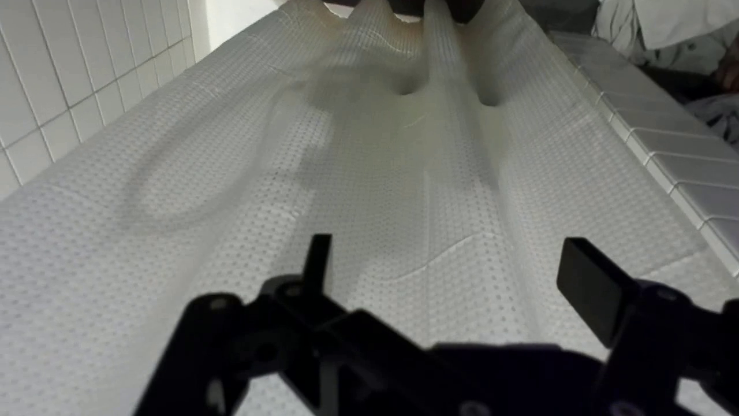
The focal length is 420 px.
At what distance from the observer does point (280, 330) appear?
0.364ft

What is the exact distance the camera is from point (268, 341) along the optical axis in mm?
112

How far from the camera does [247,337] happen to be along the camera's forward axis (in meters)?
0.108

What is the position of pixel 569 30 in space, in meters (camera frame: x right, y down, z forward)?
(0.509, -0.457, 1.088)

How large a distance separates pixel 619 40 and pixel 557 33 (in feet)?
0.468

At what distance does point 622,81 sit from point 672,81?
285mm

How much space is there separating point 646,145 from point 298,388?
2.163 feet

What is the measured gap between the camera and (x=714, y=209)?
0.487 metres

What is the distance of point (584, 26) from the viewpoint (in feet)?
3.525

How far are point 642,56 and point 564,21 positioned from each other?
0.672 ft

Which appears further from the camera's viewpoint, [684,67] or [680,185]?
[684,67]

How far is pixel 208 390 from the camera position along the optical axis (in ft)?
0.263

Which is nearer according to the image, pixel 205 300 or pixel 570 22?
pixel 205 300

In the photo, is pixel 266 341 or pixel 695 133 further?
pixel 695 133

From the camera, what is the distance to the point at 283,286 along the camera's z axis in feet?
0.377

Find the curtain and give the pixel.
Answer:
[392,190]

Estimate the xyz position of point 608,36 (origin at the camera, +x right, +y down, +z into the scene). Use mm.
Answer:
(582, -424, 1040)

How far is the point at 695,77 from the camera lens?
996 millimetres
